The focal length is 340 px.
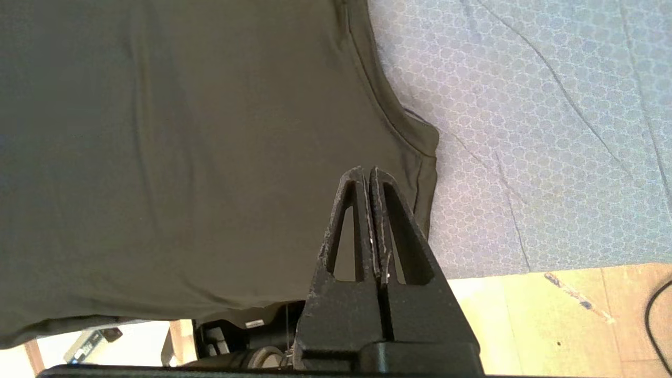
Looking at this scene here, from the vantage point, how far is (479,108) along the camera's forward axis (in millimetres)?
214

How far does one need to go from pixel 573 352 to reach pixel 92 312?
0.921 metres

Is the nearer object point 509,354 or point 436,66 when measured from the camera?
point 436,66

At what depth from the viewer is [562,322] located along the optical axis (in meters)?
0.758

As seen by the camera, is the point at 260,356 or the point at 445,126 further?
the point at 260,356

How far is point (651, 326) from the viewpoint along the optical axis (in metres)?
0.711

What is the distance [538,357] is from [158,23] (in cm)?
95.6

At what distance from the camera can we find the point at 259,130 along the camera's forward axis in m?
0.247

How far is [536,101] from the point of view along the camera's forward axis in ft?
0.661

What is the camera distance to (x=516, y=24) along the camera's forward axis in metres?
0.195

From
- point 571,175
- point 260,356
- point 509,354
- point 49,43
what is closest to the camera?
point 571,175

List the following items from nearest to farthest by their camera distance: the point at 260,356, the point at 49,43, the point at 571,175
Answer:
the point at 571,175 → the point at 49,43 → the point at 260,356

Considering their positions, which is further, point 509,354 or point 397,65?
point 509,354

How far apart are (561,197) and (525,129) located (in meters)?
0.052

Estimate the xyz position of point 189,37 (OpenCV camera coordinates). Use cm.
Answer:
(-11.4, -11.9, 25.9)

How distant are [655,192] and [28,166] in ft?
1.619

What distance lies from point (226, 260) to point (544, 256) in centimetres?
25.2

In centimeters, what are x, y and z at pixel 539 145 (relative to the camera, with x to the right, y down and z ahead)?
(12.7, -2.9, 21.0)

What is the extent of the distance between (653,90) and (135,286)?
426 mm

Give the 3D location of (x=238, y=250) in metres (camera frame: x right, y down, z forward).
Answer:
(-0.084, 0.050, 0.285)

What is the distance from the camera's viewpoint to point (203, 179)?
26.5 centimetres

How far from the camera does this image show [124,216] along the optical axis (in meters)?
0.294

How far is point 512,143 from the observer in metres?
0.214
